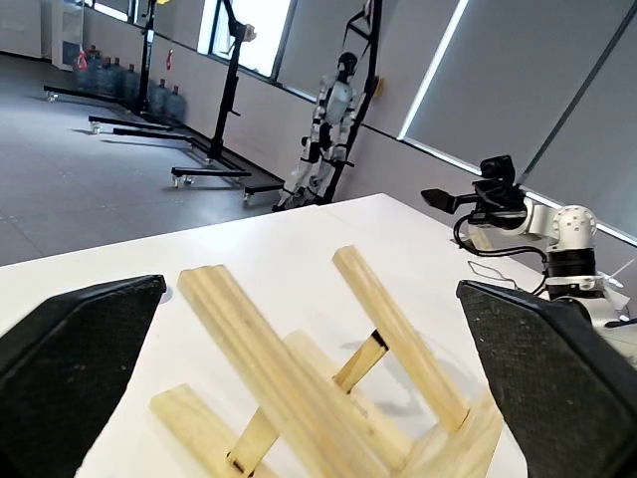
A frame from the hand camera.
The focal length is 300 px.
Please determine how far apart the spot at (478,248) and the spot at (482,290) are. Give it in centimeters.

48.9 centimeters.

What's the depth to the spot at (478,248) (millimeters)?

515 millimeters.

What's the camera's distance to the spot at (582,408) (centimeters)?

7.0 centimeters.

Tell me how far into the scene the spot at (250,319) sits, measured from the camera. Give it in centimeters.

20.2 centimeters.

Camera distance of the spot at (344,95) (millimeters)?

2018 millimeters.

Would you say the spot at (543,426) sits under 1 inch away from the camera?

No.

